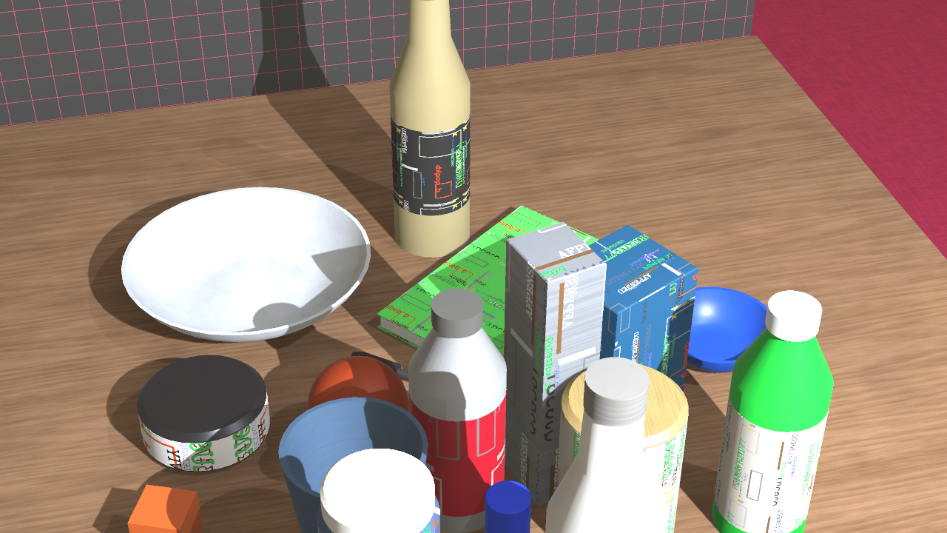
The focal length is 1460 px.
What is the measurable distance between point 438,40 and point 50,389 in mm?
367

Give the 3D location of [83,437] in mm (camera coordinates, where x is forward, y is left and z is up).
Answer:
(979, 262, -115)

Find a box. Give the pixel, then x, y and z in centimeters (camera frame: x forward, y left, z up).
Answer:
(547, 344), at (84.8, -4.3, -4.5)

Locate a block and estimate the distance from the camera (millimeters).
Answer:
(166,511), 881 millimeters

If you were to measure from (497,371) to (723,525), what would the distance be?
180 mm

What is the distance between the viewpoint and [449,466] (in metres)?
0.877

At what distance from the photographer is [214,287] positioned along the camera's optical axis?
110.3cm

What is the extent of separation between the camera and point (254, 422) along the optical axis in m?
0.950

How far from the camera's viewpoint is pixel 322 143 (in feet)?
4.181

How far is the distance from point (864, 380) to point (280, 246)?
1.484 feet

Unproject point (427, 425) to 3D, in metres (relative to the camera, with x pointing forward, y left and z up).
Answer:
(0.864, 0.027, -0.094)

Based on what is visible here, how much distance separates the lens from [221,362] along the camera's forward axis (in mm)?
987

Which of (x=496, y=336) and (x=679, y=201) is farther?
(x=679, y=201)

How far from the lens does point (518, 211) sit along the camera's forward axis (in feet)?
3.836

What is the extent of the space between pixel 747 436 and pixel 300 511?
0.263m

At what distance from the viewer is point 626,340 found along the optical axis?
904mm

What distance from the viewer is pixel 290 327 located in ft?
3.332

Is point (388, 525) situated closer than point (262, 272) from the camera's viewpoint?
Yes

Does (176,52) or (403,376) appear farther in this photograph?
(176,52)
